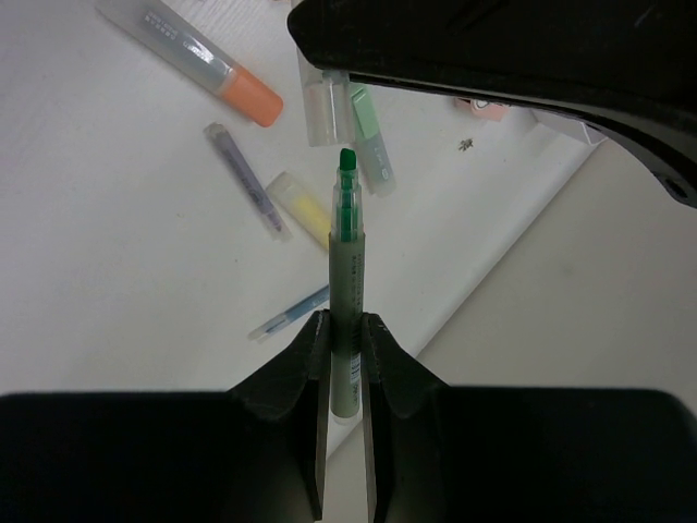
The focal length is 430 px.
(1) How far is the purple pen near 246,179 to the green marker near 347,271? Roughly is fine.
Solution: 21 centimeters
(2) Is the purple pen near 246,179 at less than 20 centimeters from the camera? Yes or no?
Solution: no
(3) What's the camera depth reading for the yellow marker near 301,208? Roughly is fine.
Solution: 36 centimeters
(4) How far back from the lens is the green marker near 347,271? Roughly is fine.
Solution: 13 centimeters
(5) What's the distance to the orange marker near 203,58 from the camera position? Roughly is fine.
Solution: 25 centimeters
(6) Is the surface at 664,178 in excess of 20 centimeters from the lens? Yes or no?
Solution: no
